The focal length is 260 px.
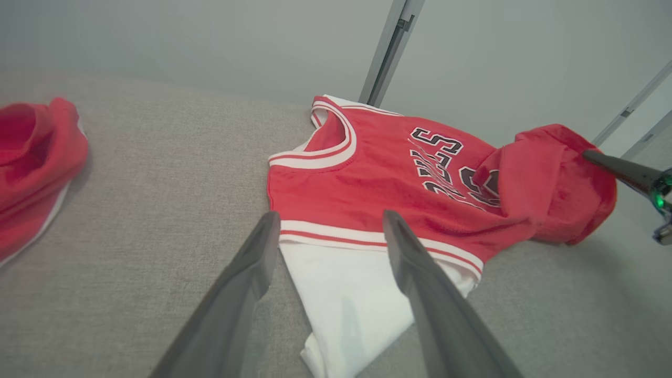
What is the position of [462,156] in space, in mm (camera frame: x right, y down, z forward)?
(154, -54, 312)

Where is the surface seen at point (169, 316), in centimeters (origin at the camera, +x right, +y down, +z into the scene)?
(-8.4, 5.9, 12.8)

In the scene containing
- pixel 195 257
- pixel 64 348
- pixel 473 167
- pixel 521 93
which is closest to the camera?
pixel 64 348

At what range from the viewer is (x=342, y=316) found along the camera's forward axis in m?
0.144

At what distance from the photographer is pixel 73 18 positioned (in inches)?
15.98

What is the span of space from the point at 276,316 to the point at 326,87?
0.586 m

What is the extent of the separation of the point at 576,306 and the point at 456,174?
16.3 centimetres

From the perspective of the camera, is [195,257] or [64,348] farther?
[195,257]

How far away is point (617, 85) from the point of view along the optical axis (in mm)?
789

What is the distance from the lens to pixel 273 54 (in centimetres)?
53.9

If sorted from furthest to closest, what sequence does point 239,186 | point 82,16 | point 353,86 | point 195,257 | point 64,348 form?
1. point 353,86
2. point 82,16
3. point 239,186
4. point 195,257
5. point 64,348

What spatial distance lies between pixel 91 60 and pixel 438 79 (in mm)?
763

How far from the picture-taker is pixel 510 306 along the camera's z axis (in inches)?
7.60

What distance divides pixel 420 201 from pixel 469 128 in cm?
72.9

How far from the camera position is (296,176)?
21.5cm

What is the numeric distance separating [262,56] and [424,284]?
597mm

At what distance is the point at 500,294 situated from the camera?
19.8 cm

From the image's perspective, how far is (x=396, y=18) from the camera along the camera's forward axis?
560 millimetres

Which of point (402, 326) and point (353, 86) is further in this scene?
point (353, 86)

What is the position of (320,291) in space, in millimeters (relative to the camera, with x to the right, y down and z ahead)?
(-9, 53, 152)

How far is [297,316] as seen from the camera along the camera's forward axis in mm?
147

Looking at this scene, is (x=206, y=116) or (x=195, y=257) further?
(x=206, y=116)

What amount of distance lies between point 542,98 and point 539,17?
0.258 metres
